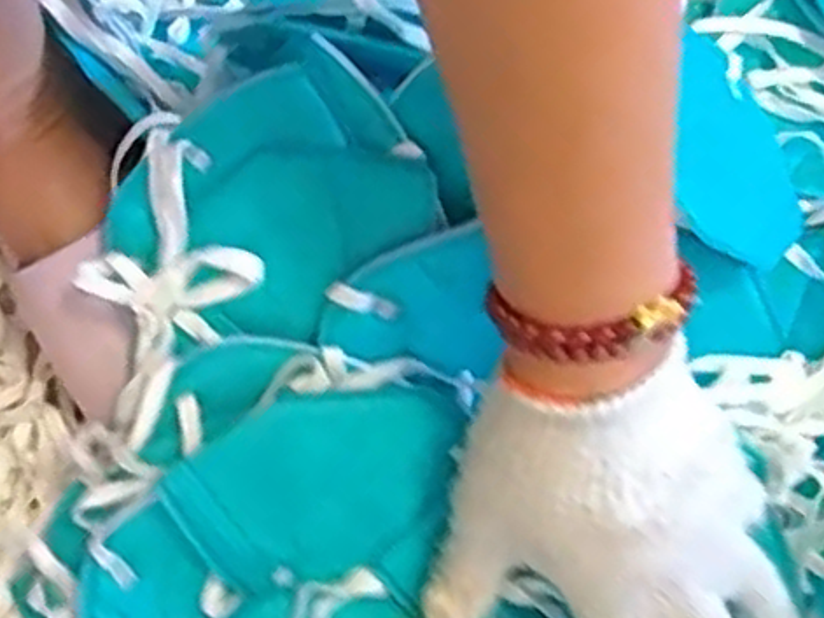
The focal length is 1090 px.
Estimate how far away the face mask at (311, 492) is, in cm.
42.3
